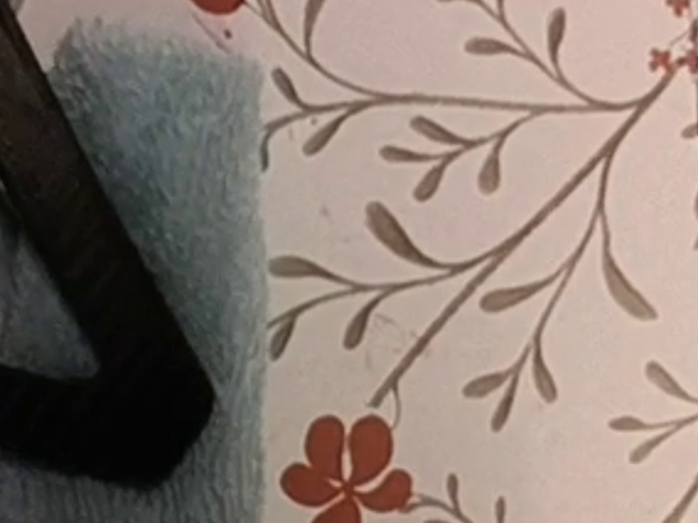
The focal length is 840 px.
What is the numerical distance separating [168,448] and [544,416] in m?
0.05

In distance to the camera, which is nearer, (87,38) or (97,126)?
(97,126)

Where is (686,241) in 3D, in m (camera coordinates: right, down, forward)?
(0.049, -0.003, 0.115)

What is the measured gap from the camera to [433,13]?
126 millimetres

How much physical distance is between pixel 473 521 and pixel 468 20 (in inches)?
2.92

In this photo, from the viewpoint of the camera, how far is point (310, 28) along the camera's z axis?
0.13 metres

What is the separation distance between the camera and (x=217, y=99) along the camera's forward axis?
117 millimetres

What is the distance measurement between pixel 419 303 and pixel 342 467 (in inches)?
1.01

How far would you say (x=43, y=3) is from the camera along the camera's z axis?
13.6cm

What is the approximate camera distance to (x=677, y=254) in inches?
4.53

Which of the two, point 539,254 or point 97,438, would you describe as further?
point 539,254

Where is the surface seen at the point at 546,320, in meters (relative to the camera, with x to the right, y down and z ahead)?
(0.028, 0.008, 0.116)

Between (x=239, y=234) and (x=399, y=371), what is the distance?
2.9 centimetres

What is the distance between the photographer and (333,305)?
0.12m

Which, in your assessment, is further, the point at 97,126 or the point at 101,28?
the point at 101,28

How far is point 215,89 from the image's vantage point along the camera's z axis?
4.61 inches

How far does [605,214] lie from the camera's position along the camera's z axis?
0.12 metres

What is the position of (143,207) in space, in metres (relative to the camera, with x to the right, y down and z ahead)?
(-0.027, -0.007, 0.107)

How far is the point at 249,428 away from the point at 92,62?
0.06 metres

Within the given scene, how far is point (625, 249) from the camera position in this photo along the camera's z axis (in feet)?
0.38

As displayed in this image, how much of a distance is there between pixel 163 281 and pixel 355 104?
0.04 meters
